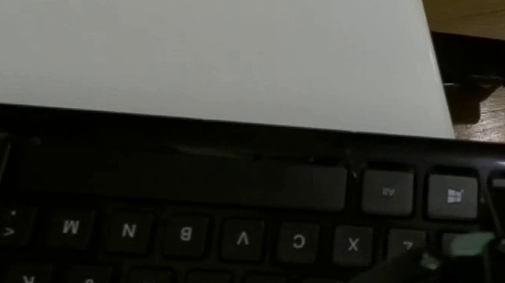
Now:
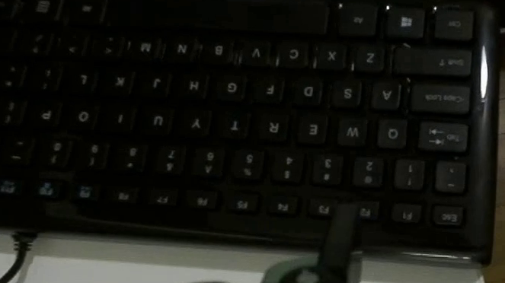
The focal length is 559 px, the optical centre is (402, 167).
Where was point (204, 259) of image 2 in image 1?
out of view
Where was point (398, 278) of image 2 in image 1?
out of view
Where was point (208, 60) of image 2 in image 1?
[170, 249]
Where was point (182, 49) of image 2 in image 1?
[129, 231]
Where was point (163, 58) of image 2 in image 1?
[99, 245]
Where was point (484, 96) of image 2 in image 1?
out of view
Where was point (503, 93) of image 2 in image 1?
hidden
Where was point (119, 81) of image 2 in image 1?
[27, 282]
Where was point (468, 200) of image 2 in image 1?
out of view
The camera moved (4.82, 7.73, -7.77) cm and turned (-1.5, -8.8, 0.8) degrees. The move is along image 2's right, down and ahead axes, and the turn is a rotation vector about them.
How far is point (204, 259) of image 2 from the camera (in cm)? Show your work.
Match in image 1: out of view, so can't triangulate
Estimated depth: about 27.9 cm
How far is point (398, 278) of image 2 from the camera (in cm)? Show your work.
Match in image 1: out of view, so can't triangulate
Estimated depth: about 27.3 cm
